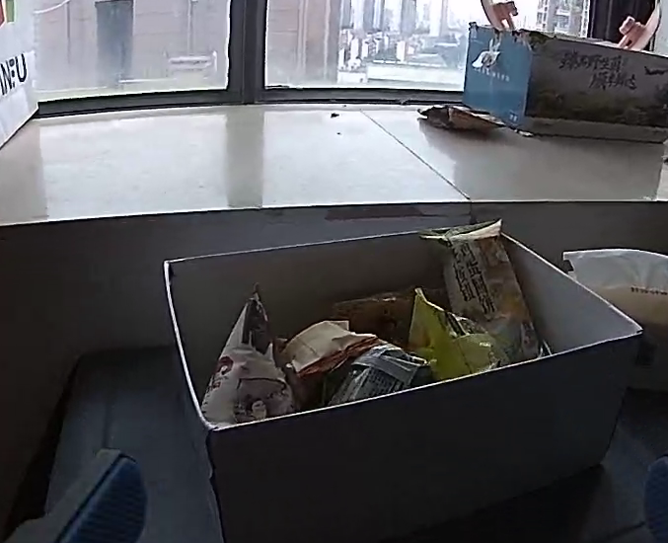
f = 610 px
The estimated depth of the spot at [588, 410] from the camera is 379 millimetres.
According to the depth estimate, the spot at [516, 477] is 380 millimetres from the camera.
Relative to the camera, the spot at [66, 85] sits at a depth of 974 millimetres.
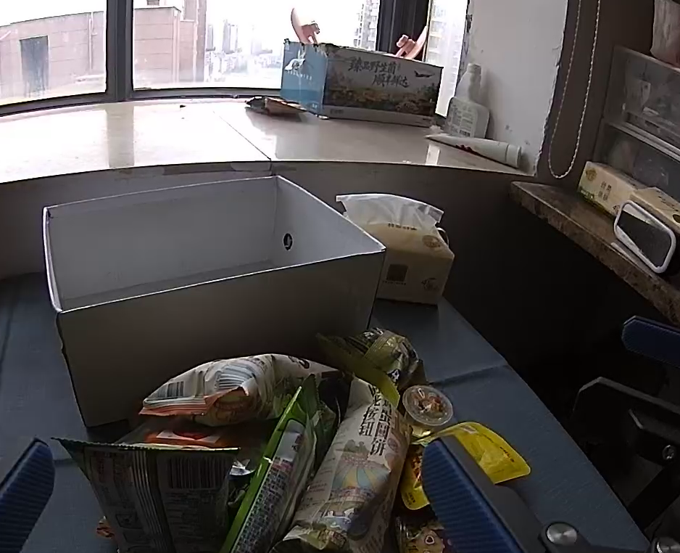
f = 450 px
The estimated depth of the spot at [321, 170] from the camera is 610 millimetres.
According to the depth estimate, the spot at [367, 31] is 1123 millimetres from the camera.
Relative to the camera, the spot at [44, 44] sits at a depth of 761 millimetres.
